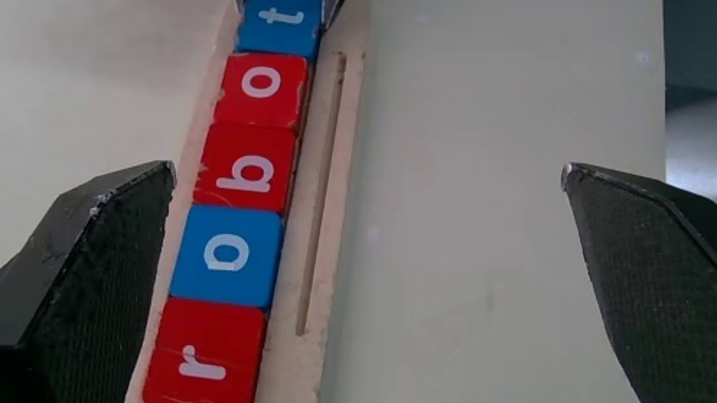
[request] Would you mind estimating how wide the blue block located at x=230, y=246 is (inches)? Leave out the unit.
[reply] 1.2
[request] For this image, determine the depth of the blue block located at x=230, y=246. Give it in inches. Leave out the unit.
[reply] 7.1
